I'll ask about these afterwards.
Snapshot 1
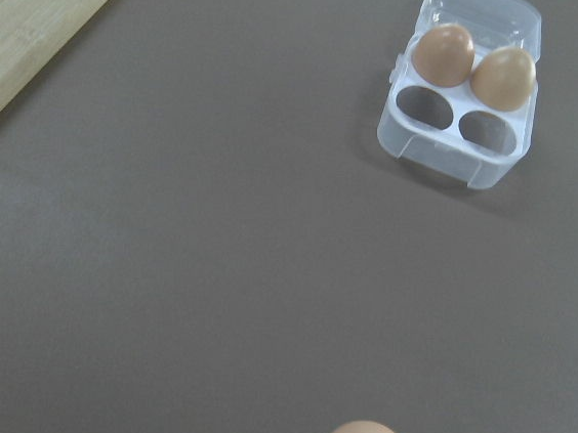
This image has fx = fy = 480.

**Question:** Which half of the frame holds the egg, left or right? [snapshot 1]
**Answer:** right

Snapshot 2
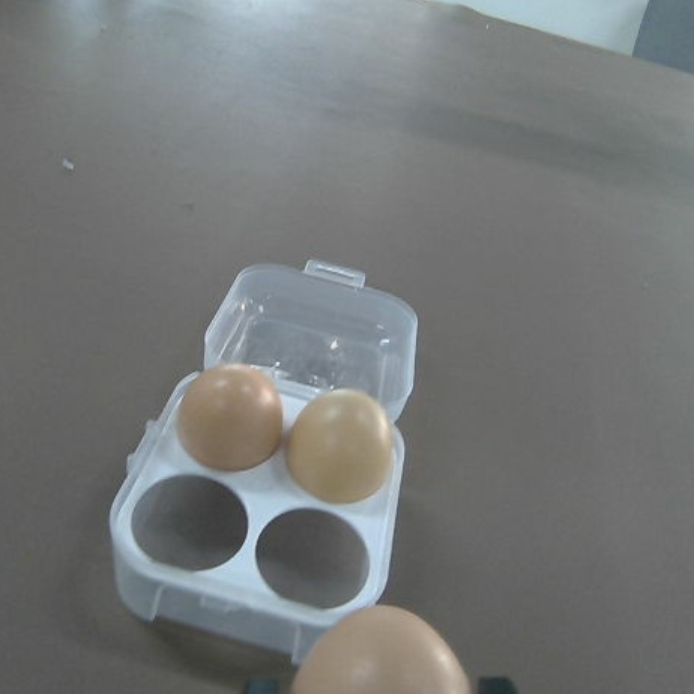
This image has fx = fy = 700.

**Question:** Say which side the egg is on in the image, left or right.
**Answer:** left

